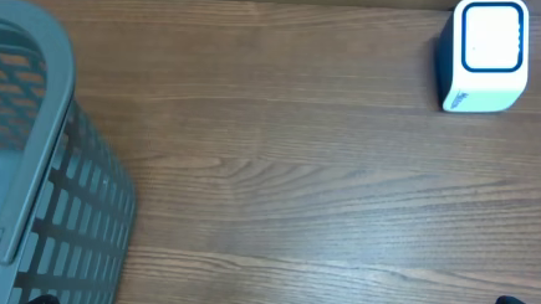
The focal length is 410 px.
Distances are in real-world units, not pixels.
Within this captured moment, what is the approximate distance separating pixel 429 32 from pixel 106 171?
1.577ft

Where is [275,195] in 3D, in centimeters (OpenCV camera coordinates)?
(0.6, 5.6, 51.4)

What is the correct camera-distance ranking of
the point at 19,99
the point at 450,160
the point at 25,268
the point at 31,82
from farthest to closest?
the point at 450,160, the point at 19,99, the point at 31,82, the point at 25,268

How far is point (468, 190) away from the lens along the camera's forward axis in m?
0.505

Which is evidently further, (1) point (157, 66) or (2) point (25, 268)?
(1) point (157, 66)

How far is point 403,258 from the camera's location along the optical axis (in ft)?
1.567

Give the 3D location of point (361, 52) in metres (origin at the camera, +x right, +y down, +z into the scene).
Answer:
(0.130, -0.142, 0.587)

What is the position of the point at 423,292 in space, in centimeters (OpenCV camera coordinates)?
(17.9, 16.5, 46.3)

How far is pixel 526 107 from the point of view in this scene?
21.42 inches

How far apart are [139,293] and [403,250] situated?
32.3 cm

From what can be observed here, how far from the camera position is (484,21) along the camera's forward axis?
498 millimetres

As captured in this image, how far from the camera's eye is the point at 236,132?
54.9cm

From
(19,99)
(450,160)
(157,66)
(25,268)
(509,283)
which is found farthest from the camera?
(157,66)

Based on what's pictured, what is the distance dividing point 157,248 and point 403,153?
1.107 feet

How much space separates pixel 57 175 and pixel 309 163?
31.4cm

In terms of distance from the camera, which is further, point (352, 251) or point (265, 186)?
point (265, 186)

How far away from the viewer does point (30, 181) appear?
0.797 feet

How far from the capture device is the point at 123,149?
0.548m

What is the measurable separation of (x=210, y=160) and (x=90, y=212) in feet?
0.677

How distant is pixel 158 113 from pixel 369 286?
359 mm

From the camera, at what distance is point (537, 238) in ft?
1.574

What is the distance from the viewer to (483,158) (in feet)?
1.706

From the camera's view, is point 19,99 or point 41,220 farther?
point 19,99
